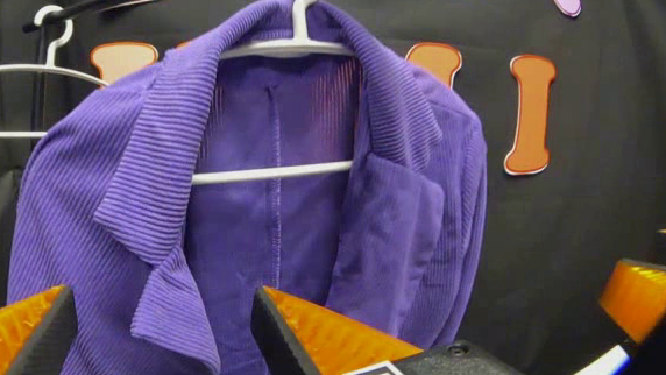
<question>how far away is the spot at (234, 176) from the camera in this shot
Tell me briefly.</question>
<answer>From the lens, the spot at (234, 176) is about 240 millimetres away.</answer>
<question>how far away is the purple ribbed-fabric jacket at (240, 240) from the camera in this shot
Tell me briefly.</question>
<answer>From the lens, the purple ribbed-fabric jacket at (240, 240) is about 272 millimetres away.</answer>
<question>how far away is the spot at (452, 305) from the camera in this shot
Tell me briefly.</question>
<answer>From the lens, the spot at (452, 305) is about 334 millimetres away.</answer>
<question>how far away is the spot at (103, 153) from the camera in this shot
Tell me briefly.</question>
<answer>From the lens, the spot at (103, 153) is about 178 millimetres away.</answer>
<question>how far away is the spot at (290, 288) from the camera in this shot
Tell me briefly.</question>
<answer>From the lens, the spot at (290, 288) is about 303 millimetres away.</answer>
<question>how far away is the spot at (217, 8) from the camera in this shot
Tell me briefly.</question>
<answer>From the lens, the spot at (217, 8) is about 616 millimetres away.</answer>
